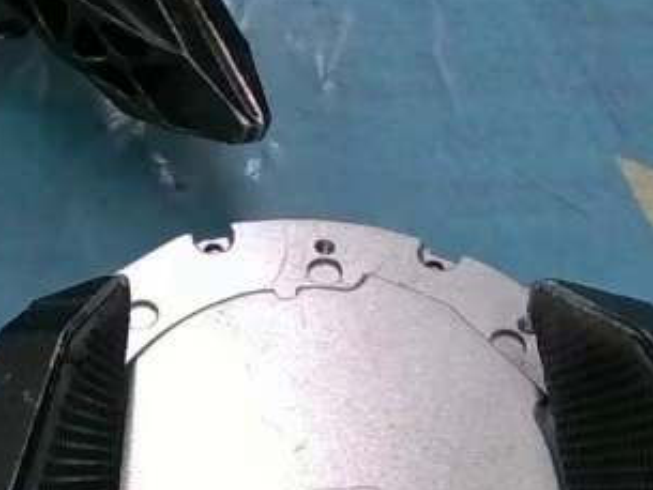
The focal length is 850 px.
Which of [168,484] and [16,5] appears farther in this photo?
[16,5]

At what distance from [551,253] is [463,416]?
0.110 metres

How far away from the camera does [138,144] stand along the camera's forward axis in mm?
200

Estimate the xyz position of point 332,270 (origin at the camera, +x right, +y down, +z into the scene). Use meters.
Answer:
(0.001, 0.003, 0.109)

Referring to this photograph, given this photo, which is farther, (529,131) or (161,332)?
(529,131)

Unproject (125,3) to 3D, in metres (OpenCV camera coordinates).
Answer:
(-0.037, -0.045, 0.153)

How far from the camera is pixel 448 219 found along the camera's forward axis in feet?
0.655

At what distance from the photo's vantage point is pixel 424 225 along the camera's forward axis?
0.198m

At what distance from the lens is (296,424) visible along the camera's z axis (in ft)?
0.301

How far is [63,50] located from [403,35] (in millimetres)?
120

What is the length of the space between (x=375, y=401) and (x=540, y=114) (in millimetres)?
157

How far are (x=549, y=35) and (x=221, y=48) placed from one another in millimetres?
140

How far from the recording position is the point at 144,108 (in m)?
0.161

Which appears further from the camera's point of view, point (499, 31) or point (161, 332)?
point (499, 31)

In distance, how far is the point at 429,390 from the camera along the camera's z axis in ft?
0.314

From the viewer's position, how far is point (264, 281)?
0.107 m

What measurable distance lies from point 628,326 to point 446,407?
21 mm

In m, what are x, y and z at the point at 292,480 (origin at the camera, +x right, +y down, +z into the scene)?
(-0.004, 0.024, 0.087)

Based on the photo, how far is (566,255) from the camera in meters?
0.196

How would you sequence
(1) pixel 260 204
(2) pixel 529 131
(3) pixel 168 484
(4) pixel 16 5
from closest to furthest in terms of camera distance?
(3) pixel 168 484, (4) pixel 16 5, (1) pixel 260 204, (2) pixel 529 131

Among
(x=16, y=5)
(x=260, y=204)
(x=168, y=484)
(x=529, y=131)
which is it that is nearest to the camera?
(x=168, y=484)

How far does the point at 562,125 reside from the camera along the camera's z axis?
0.230 meters
